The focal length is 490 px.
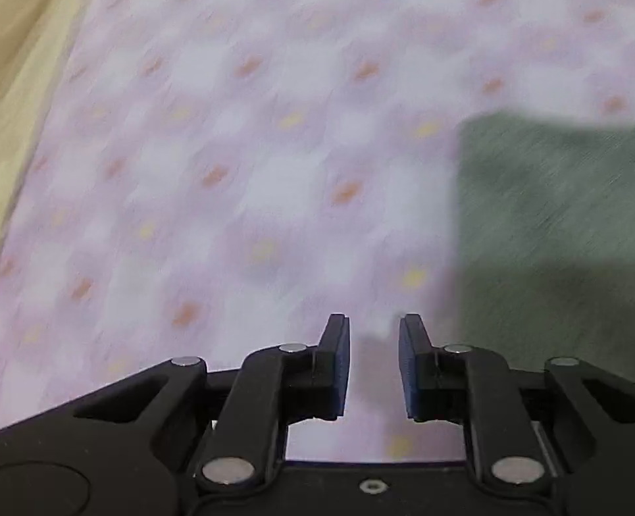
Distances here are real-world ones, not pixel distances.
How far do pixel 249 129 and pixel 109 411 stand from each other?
0.174 metres

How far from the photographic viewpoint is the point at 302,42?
0.247m

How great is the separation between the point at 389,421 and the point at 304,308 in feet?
0.186

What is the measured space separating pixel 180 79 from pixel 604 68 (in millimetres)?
230

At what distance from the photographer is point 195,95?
9.79 inches

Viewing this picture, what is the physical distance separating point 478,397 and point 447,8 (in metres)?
0.229

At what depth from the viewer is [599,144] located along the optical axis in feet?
0.627

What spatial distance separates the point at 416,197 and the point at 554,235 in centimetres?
6.0

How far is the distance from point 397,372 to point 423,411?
0.271 feet

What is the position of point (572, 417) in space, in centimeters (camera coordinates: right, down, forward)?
(4.3, 2.9, 7.5)

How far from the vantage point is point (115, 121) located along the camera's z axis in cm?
25.5

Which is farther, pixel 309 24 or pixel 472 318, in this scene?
pixel 309 24

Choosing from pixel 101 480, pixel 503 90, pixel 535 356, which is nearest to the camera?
pixel 101 480

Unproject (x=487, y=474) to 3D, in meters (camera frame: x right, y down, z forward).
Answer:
(0.022, 0.030, 0.060)

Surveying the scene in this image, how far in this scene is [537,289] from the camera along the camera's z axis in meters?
0.175

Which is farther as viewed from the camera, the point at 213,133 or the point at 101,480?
the point at 213,133

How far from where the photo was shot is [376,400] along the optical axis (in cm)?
18.4

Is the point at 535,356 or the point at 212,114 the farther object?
the point at 212,114

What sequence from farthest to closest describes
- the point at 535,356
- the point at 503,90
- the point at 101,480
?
the point at 503,90, the point at 535,356, the point at 101,480

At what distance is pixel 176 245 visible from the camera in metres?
0.221

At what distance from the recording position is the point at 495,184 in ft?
0.644

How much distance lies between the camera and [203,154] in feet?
0.768

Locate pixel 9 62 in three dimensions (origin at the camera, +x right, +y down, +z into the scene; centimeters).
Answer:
(-23.6, -13.8, 29.5)
